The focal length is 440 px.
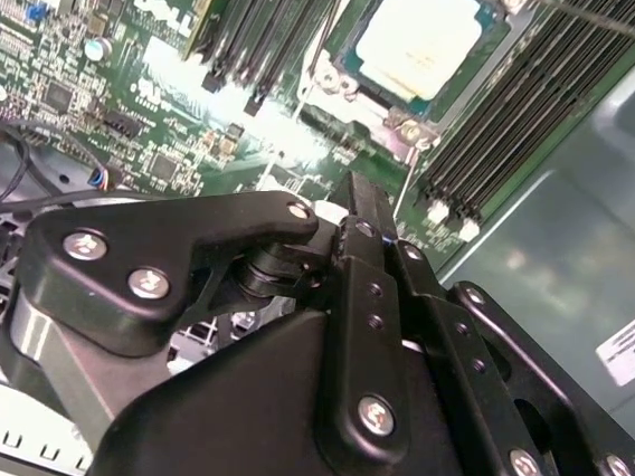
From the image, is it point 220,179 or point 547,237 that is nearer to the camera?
point 547,237

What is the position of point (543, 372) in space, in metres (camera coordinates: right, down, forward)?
(0.051, 0.031, 0.099)

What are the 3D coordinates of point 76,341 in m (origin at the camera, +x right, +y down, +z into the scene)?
(-0.036, 0.016, 0.067)

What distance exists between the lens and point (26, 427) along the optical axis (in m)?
0.229

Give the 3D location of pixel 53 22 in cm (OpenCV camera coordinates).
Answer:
(-12.1, -9.8, 20.0)

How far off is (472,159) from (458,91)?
3.6 centimetres

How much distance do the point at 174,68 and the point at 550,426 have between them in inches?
8.05

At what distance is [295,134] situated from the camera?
0.224m

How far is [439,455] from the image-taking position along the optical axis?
0.233ft

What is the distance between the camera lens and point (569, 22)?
0.188m

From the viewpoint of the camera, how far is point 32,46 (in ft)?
0.676

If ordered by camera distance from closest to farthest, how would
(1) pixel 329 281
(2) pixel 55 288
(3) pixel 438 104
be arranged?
1. (2) pixel 55 288
2. (1) pixel 329 281
3. (3) pixel 438 104

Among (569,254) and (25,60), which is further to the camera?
(25,60)

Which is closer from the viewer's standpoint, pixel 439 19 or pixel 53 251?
pixel 53 251

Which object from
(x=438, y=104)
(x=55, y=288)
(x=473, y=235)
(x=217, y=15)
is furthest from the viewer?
(x=473, y=235)

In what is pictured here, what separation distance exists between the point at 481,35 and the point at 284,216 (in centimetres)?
14.1

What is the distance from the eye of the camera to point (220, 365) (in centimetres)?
6.8

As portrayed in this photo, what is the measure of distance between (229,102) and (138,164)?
63mm

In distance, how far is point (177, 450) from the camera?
5.4 cm

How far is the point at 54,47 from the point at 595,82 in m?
0.255

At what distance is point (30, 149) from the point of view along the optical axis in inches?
9.80

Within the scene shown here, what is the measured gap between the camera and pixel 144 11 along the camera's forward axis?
19.6cm

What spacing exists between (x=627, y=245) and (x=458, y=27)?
11.1 cm
